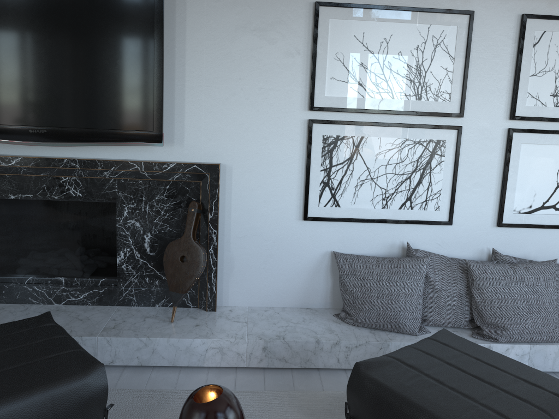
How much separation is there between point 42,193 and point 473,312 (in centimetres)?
222

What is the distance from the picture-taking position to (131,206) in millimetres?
2436

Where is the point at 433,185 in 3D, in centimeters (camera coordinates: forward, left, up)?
(252, -80, 2)

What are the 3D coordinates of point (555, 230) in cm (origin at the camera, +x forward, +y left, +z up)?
(261, -149, -22)

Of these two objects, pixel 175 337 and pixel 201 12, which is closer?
pixel 175 337

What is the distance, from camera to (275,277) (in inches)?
101

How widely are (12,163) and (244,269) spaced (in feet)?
4.10

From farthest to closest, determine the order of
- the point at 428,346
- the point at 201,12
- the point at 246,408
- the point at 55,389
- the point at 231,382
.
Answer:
the point at 201,12
the point at 231,382
the point at 246,408
the point at 428,346
the point at 55,389

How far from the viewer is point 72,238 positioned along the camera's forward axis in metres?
2.49

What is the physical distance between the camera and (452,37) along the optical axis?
7.88ft

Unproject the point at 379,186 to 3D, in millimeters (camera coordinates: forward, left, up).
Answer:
(2508, -519, 17)

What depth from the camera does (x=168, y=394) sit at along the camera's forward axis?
202 centimetres

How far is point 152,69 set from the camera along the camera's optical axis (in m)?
2.25

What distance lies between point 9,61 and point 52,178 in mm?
571

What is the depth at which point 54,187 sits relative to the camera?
7.88ft

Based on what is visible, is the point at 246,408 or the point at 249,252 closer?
the point at 246,408

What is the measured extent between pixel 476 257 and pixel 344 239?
0.73m

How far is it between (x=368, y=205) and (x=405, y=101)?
56cm

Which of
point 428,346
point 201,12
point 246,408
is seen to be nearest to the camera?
point 428,346

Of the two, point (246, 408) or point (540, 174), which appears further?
point (540, 174)

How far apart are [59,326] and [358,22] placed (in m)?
1.88

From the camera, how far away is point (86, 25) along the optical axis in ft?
7.25

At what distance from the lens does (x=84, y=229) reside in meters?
2.49
